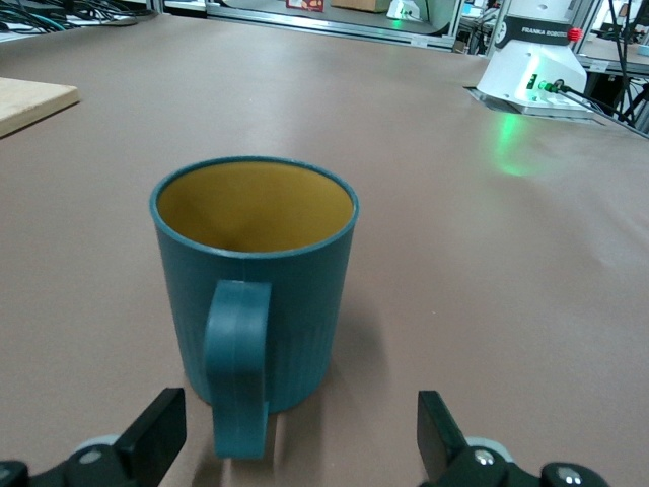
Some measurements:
**Question:** Judging by the picture, is the gripper right of the handle or left of it?
**Answer:** Right

**Question:** Quick question: does the cup need to move left to line up with the motionless gripper?
**Answer:** No

**Question:** So to get the cup to the handle, are we moving it closer to the camera or farther from the camera?
**Answer:** Closer

